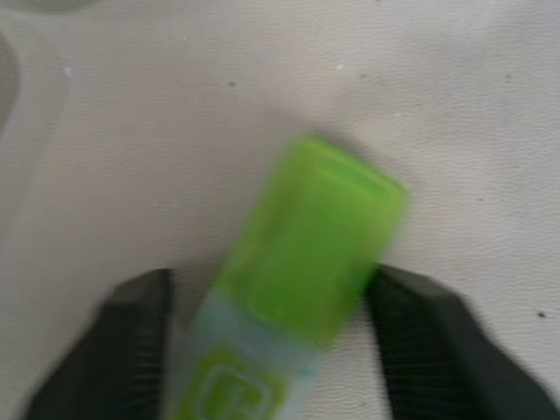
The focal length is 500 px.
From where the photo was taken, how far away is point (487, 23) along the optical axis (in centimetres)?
11.3

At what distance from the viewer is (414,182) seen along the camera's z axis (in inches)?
4.36

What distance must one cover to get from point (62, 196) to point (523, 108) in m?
0.10

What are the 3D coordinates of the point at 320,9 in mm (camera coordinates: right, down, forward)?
(8, -43, 109)

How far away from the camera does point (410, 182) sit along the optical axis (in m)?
0.11

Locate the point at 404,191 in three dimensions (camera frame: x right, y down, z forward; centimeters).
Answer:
(2.6, -0.4, 11.0)

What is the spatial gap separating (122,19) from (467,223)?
0.09 meters

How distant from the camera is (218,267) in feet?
0.34

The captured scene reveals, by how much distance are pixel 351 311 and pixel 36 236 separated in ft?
0.22

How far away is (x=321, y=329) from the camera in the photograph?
93 millimetres

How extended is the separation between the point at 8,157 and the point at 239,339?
6.3 cm

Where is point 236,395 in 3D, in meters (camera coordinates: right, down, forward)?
(-0.008, 0.034, 0.089)

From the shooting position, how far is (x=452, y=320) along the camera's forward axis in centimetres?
7.7

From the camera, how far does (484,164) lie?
11.4cm

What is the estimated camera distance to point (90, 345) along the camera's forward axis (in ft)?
0.22

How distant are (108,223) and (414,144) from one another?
6.8 centimetres

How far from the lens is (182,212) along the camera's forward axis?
10.4cm

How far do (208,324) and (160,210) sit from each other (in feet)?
0.09
